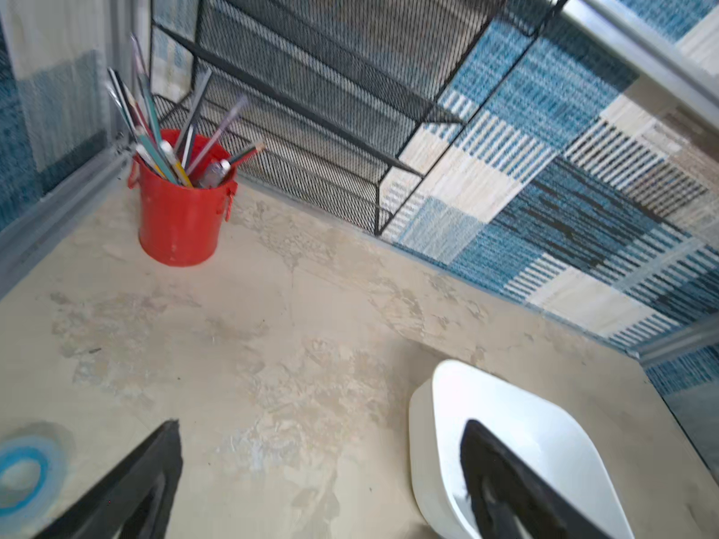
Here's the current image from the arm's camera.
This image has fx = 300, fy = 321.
The camera sees the spot at pixel column 588, row 124 at a depth of 48.2 centimeters.
Measured from the camera, the spot at pixel column 339, row 226 is 53.9 centimeters away.
Looking through the camera, the spot at pixel column 528, row 468 is about 8.1 centimeters away.
The spot at pixel column 528, row 468 and the spot at pixel column 42, row 510 are 29.4 centimeters apart.
Between the spot at pixel column 372, row 253 and the spot at pixel column 195, row 441, the one that lies farther from the camera is the spot at pixel column 372, row 253.
Measured in 3D, the distance from the spot at pixel column 588, row 124 to the spot at pixel column 339, row 226 is 39.4 centimeters.
